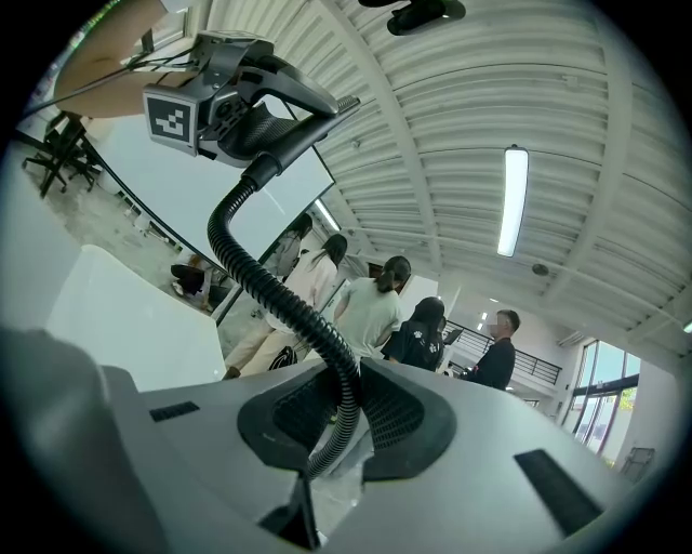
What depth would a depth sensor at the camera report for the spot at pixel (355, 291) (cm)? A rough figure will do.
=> 97
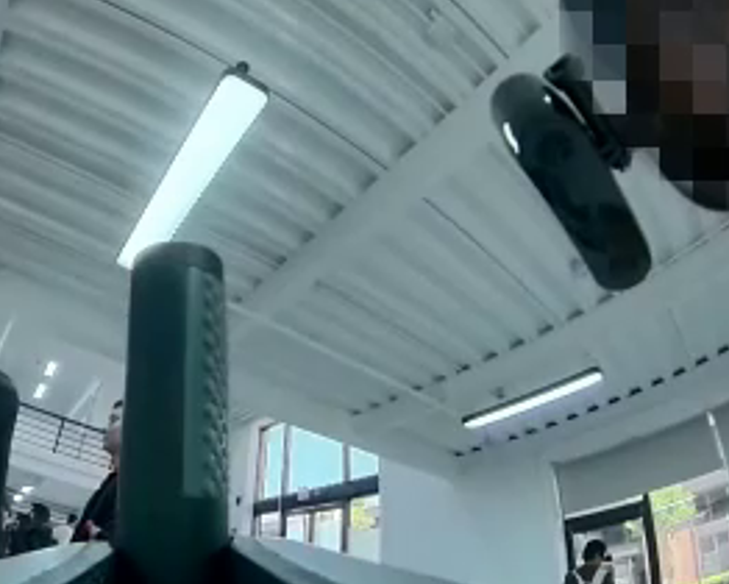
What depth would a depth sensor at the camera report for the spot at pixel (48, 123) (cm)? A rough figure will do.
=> 150
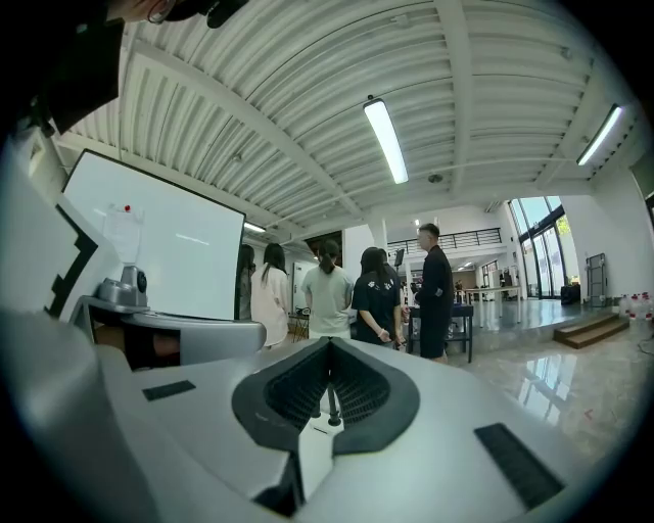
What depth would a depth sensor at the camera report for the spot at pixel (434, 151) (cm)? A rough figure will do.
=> 148
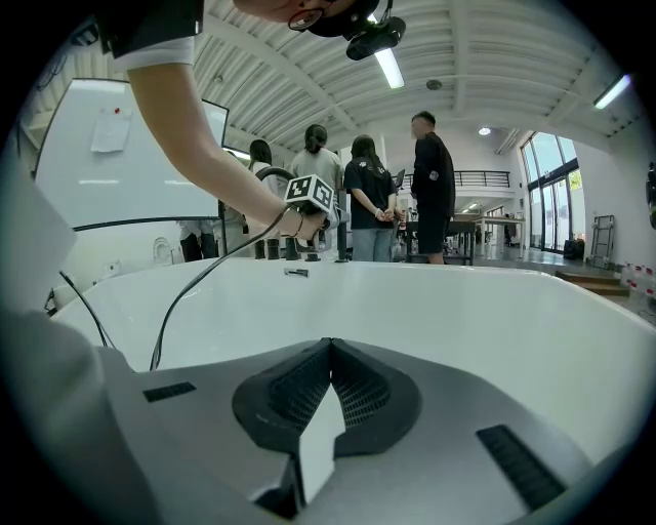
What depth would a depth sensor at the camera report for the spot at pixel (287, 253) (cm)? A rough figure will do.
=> 54
